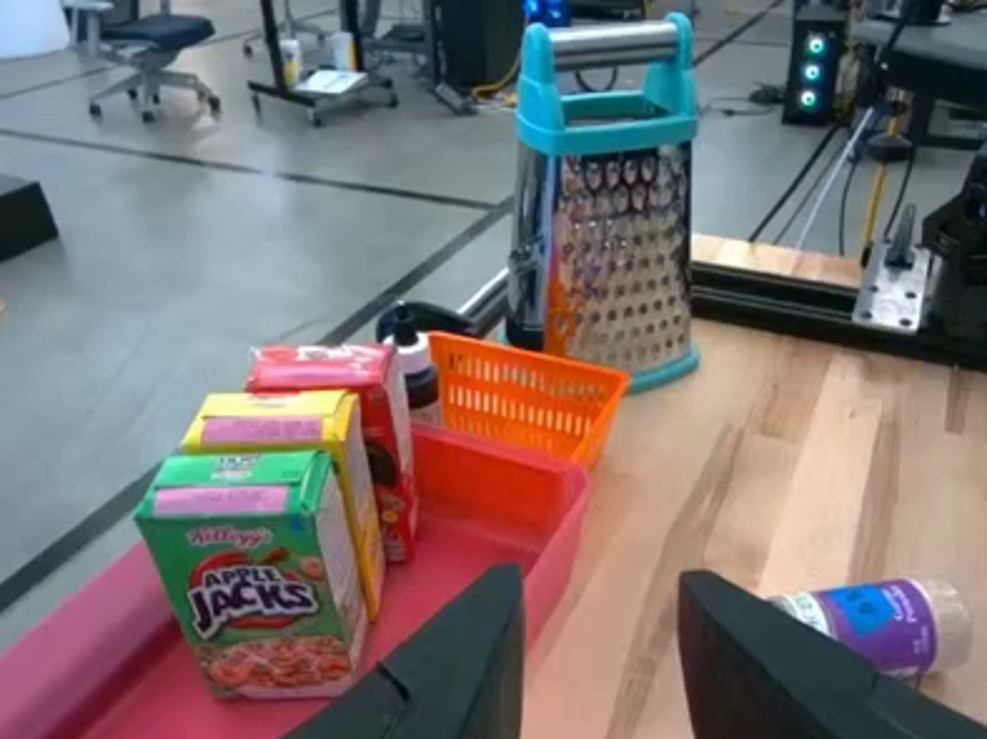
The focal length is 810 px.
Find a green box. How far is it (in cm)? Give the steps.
Position in the image: (239, 512)
Opposite edges: (164, 580), (357, 571)
Span in pixels = sqrt((357 - 164)^2 + (580 - 571)^2) = 193 px
Actual span ≈ 8.2 cm
Distance from the camera = focal length * actual span / span in pixels = 810 * 8.2 / 193 = 34.4 cm
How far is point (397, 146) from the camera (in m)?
3.768
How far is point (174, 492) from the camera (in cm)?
32.7
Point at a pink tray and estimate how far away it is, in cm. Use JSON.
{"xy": [88, 697], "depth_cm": 38.3}
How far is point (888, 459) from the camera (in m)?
0.541
